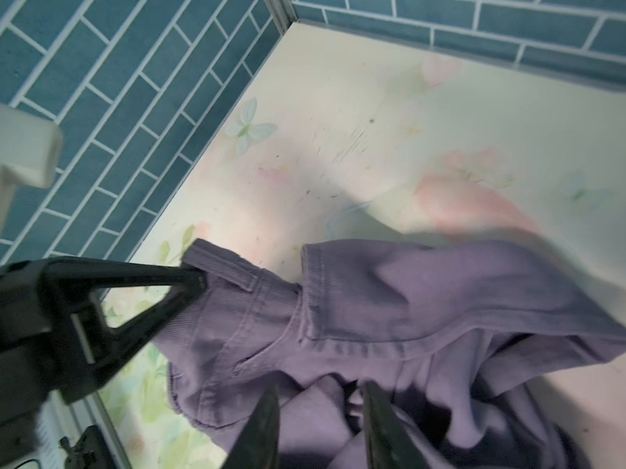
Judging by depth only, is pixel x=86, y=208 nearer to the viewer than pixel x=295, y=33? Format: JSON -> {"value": true}
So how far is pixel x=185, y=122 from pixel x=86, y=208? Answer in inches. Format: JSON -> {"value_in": 8.5}
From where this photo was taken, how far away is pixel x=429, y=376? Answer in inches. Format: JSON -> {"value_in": 8.7}
